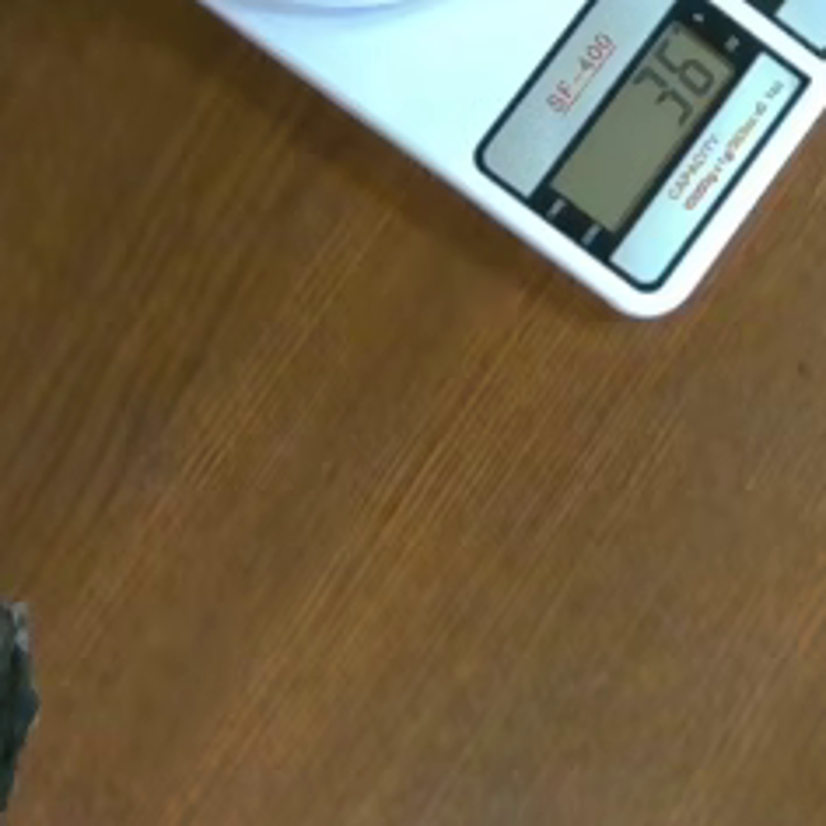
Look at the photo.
> Would the centre of the photo get closer to the display if the display were nudged slightly leftward?
yes
> In standard image coordinates, is the x value of the scale @ (x=593, y=15) less than half the image width?
no
